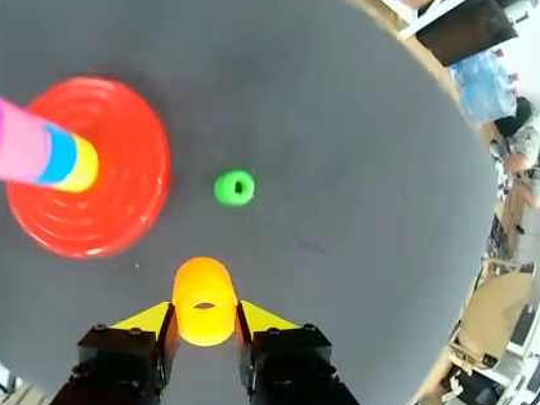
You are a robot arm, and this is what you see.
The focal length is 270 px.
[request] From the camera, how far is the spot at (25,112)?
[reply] 9.0 cm.
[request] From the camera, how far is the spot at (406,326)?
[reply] 35.2 cm.
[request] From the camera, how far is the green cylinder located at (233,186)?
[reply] 20.7 cm.
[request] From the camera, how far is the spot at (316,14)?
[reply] 28.8 cm.
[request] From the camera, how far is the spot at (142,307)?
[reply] 23.5 cm.
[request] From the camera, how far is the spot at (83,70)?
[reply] 20.6 cm.
